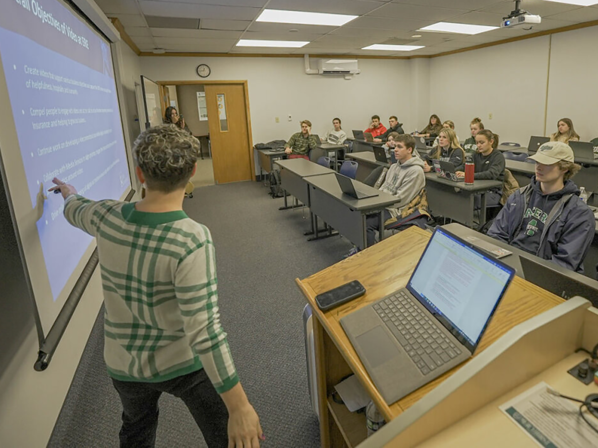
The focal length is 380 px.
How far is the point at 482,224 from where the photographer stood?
13.1 ft

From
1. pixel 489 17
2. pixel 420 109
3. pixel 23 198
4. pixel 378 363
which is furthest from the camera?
pixel 420 109

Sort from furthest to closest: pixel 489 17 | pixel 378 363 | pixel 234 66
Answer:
pixel 234 66
pixel 489 17
pixel 378 363

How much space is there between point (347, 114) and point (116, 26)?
18.4 feet

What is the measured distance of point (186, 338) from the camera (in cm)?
114

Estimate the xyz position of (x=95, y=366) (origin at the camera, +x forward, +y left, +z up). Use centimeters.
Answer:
(249, 128, -91)

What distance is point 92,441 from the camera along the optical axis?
75.2 inches

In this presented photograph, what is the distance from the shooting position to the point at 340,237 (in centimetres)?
470

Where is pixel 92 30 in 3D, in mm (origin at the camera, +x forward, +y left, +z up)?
(2835, 1481, 1401)

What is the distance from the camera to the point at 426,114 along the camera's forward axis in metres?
9.86

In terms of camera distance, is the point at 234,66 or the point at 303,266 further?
the point at 234,66

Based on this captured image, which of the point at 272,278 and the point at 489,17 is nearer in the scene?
the point at 272,278

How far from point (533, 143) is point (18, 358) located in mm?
7113

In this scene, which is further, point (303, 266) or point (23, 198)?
point (303, 266)

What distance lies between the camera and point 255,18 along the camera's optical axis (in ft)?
15.8

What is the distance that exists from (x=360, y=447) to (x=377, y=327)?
0.47 m

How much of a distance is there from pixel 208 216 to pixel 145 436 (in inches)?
183

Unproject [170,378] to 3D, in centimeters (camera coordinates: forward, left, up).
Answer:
(120, 40, -48)

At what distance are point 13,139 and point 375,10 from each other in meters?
4.40

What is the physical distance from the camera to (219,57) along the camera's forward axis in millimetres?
7827

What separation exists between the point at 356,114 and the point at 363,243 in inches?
261

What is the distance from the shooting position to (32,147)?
4.59 ft

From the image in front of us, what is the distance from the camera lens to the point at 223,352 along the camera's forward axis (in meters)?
1.03
